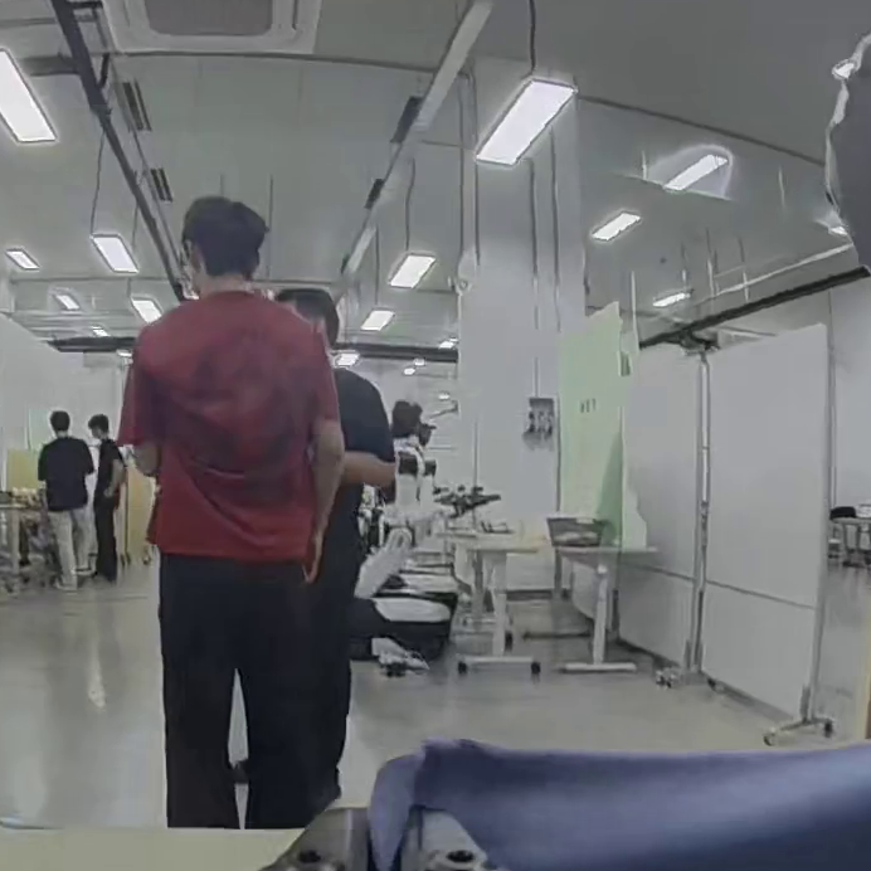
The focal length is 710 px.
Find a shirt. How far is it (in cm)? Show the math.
Pixel: (229, 389)
Opposite edges: (207, 556), (250, 292)
Size in pixels = sqrt((250 - 207)**2 + (556 - 292)**2) = 267 px
Real size ~ 58.6 cm
Depth = focal length * real size / size in pixels = 710 * 58.6 / 267 = 155.8 cm
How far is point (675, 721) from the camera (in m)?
3.077
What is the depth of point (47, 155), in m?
7.237
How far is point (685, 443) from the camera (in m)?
3.818
